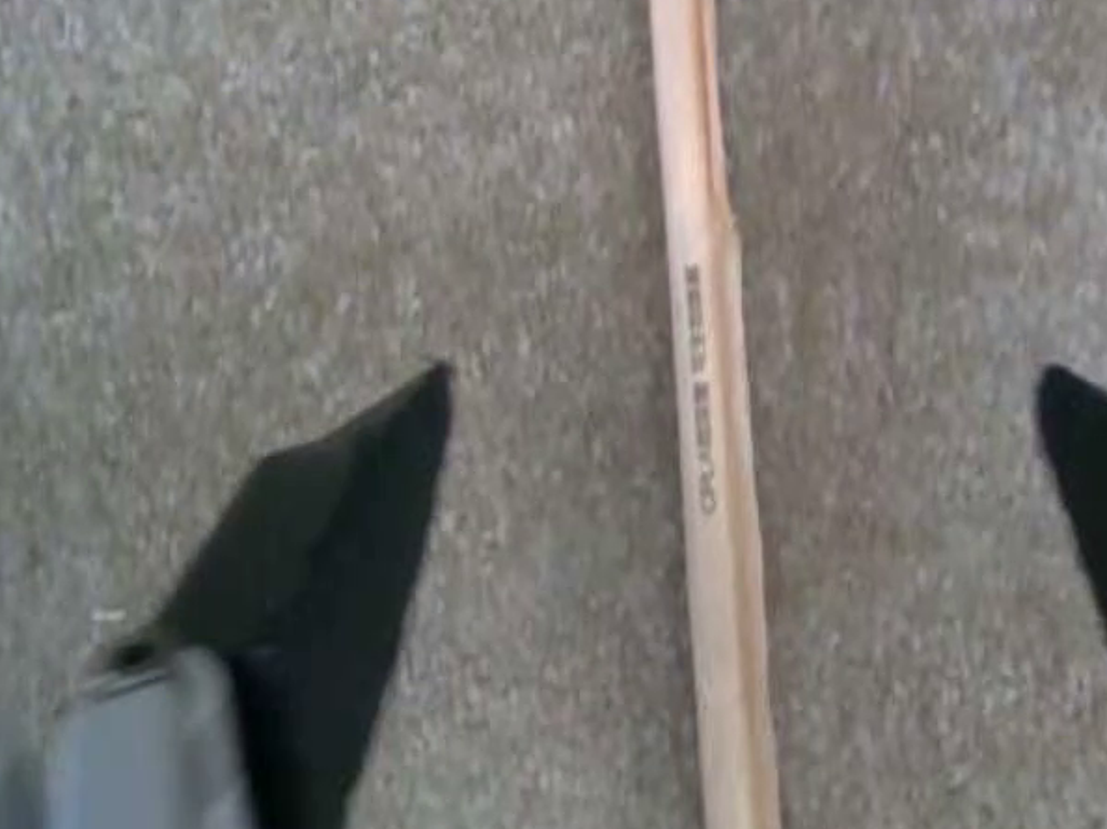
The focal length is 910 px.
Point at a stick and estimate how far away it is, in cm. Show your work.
Pixel: (709, 390)
Edge pixels: (676, 386), (748, 381)
Size in the image = sqrt((748 - 676)^2 + (386 - 381)^2) = 72 px
Real size ≈ 1.4 cm
Distance = focal length * real size / size in the image = 910 * 1.4 / 72 = 17.7 cm
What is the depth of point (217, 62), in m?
0.192
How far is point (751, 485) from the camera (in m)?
0.174
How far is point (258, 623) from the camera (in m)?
0.081
